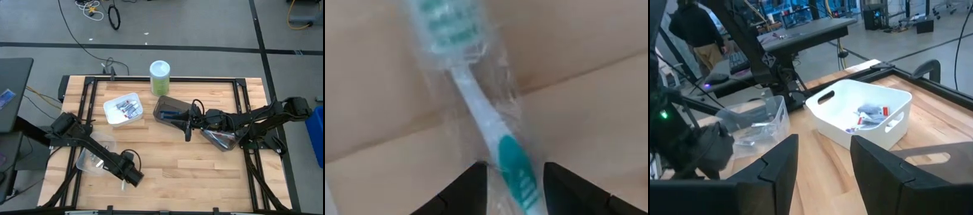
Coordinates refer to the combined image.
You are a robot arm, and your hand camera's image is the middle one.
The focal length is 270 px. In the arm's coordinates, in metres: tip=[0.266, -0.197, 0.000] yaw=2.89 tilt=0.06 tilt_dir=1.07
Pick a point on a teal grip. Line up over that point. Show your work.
Teal grip: pixel (517, 168)
Going straight down, the gripper lands at: (516, 168)
Error right in the picture ≈ 0.000 m
Error up in the picture ≈ 0.000 m
Picture right, in the arm's axes = (cos(yaw), sin(yaw)) = (cos(2.89), sin(2.89)) = (-0.969, 0.249)
Picture up, in the arm's axes = (-sin(yaw), cos(yaw)) = (-0.249, -0.969)
Move = error right × picture right + error up × picture up = 0.000 × (-0.969, 0.249) + 0.000 × (-0.249, -0.969) = (0.000, 0.000) m
Target = tip + move = (0.266, -0.197) + (0.000, 0.000) = (0.266, -0.197) m
Length of the move = √(0.000² + 0.000²) = 0.000 m
Lined up before the move (within 0.02 m)? 0.000 < 0.02, so yes
